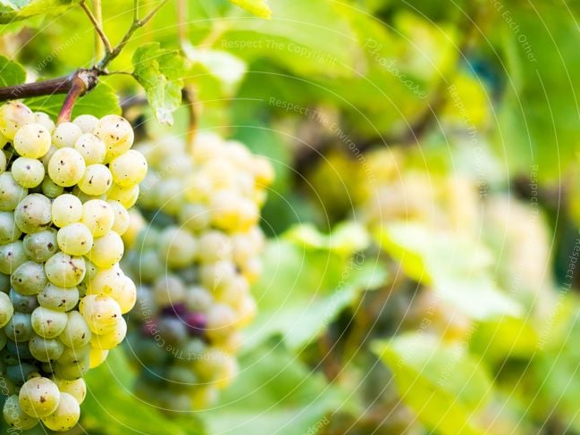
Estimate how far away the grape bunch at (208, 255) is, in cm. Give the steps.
Edge pixels: (210, 132), (173, 410)
Actual size ≈ 14.8 cm
Size in pixels = √((210 − 173)² + (410 − 132)²) = 280 px
Focal length ≈ 2000 px
Distance = focal length × actual size ÷ size in pixels = 2000 × 14.8 ÷ 280 = 105.7 cm
